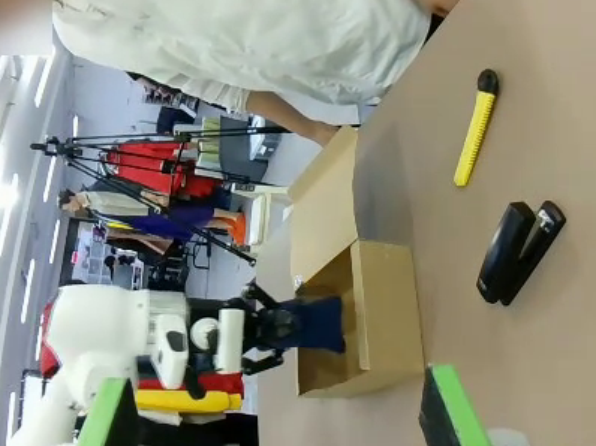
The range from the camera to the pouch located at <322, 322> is 717 mm.
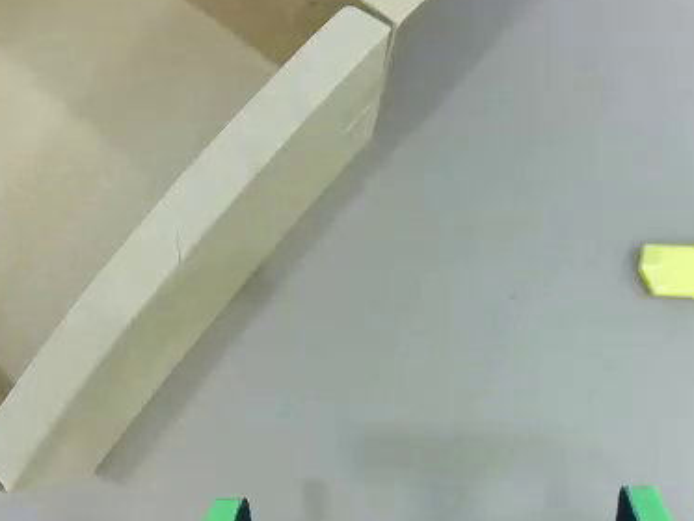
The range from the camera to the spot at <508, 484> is 252 mm.
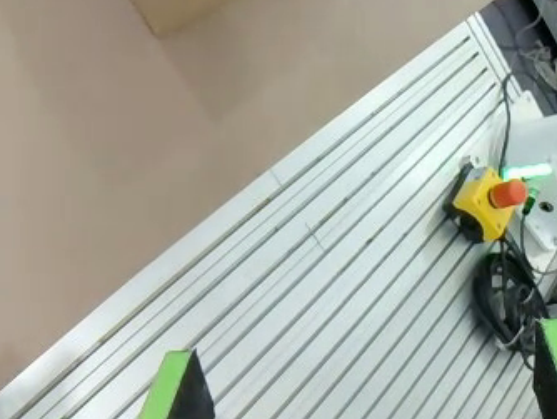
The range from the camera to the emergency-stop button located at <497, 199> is 786 mm.
